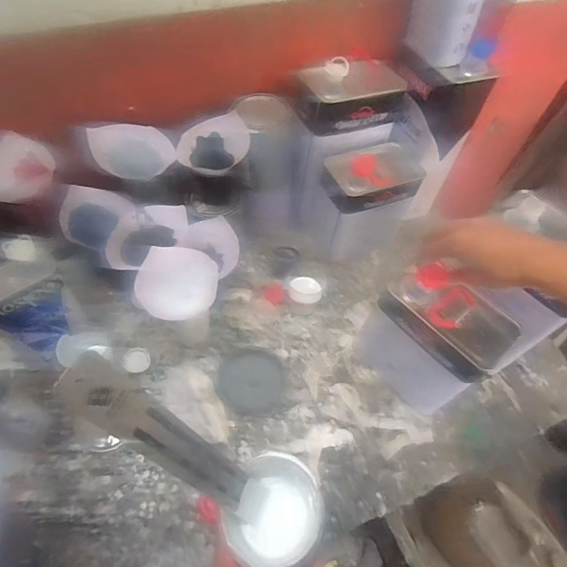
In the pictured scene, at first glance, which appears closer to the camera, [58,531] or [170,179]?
[58,531]

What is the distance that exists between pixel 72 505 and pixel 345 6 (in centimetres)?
85.2

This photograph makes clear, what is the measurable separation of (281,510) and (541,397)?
54.1 cm

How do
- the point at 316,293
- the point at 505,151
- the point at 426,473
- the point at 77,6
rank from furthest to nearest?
the point at 505,151, the point at 316,293, the point at 426,473, the point at 77,6

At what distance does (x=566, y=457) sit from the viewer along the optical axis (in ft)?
4.473

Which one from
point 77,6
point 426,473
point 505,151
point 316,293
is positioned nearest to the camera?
point 77,6

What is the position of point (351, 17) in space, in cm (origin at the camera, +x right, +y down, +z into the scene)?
(11.4, -45.0, 66.3)

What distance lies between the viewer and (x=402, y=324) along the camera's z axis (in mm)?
583

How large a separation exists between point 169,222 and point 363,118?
0.387 metres

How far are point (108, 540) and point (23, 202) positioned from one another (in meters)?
0.476

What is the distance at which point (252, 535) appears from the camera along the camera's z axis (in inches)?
14.81

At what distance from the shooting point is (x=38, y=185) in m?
0.577

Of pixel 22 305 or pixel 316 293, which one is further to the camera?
pixel 316 293

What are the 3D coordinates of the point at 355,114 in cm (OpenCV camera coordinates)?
(12.6, -29.8, 69.8)

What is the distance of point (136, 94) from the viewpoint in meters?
0.612

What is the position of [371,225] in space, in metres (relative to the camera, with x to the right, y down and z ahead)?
(0.177, -0.119, 0.813)

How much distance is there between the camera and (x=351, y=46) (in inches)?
27.58

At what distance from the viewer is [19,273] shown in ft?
1.693

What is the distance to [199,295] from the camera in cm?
57.4

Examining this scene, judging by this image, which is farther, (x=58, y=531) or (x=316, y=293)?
(x=316, y=293)

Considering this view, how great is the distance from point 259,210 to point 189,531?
523mm

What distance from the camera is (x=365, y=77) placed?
689 millimetres

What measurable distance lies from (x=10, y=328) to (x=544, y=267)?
2.137 feet
